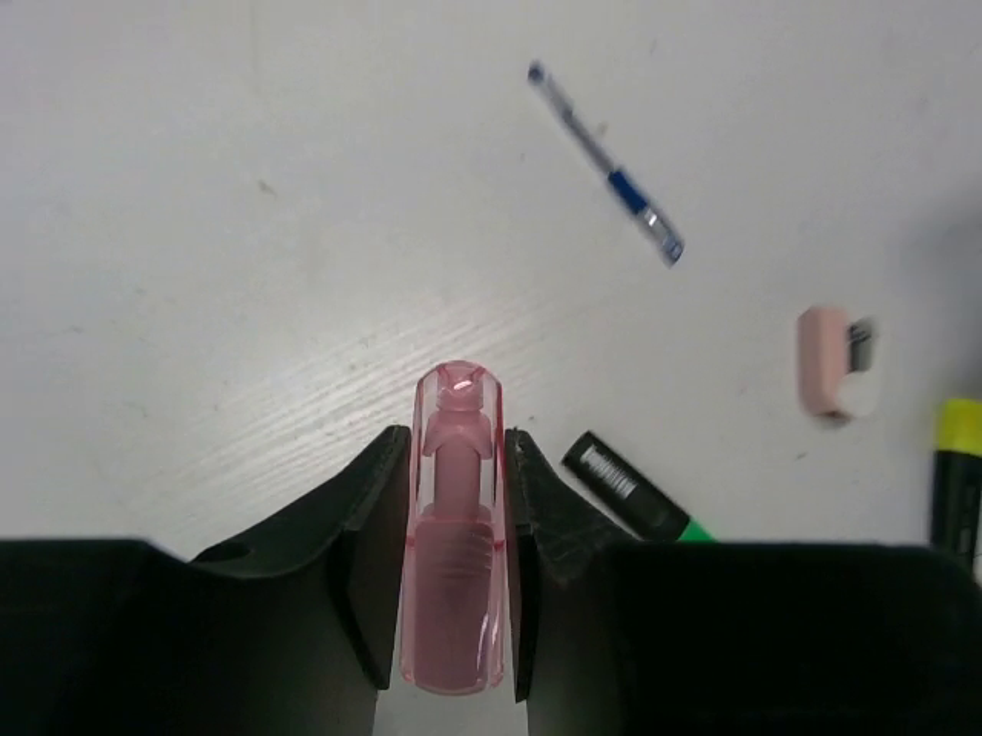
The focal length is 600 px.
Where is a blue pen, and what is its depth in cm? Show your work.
Pixel: (652, 221)
Opposite edges: (531, 64), (679, 256)
Span in the image = sqrt((679 - 531)^2 + (256 - 64)^2) = 242 px
Physical span: about 15.2 cm
Distance = focal length * physical span / span in the image = 600 * 15.2 / 242 = 37.7 cm
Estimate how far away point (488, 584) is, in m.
0.131
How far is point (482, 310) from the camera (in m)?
0.344
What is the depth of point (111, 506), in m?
0.303
